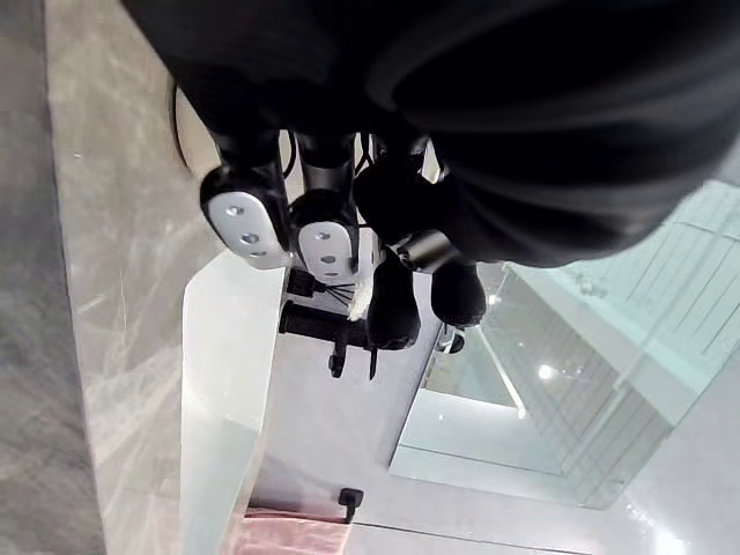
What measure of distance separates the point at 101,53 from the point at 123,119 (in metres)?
0.02

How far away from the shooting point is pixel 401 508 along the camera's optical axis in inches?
38.35

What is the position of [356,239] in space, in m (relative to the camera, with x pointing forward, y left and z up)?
(0.102, 0.007, 0.015)

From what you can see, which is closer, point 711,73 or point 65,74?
point 711,73

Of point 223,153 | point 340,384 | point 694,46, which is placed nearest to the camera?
point 694,46

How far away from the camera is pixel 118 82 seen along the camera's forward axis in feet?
0.36

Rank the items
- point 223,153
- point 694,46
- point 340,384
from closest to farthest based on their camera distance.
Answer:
point 694,46 < point 223,153 < point 340,384

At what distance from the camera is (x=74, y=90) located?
97mm

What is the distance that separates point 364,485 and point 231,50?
104.0 cm

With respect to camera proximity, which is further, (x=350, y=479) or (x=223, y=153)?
(x=350, y=479)

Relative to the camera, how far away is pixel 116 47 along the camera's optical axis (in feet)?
0.34

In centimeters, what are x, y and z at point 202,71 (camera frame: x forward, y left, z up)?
(6.5, 3.4, 4.2)

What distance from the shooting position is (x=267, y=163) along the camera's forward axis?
9.0 centimetres

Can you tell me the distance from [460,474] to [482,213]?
1.05 meters

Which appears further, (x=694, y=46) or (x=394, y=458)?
(x=394, y=458)

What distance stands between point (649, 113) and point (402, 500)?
43.10 inches

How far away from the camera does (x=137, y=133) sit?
4.89 inches

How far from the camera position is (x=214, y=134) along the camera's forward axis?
3.12 inches

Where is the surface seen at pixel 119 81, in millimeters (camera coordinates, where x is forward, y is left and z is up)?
(110, 84, 68)

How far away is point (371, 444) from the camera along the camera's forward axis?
89.3cm

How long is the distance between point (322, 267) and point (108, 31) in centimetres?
9.3

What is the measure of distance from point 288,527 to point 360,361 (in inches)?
19.61

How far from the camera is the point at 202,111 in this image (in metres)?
0.07
